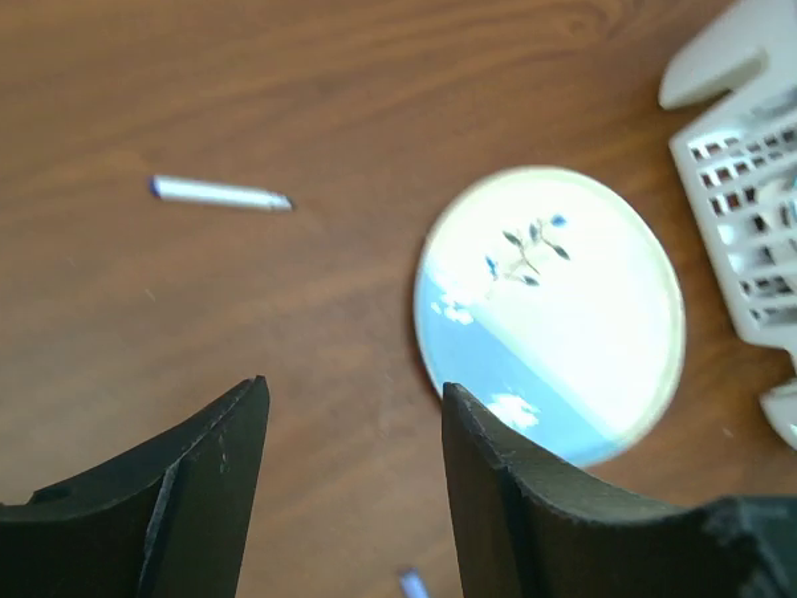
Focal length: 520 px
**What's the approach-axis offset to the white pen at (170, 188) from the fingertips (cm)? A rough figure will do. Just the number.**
19

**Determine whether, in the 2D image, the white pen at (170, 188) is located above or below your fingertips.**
above

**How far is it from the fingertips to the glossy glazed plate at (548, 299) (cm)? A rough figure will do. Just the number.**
25

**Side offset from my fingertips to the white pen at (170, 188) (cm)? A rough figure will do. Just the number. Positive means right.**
-12

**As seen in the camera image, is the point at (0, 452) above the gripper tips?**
no

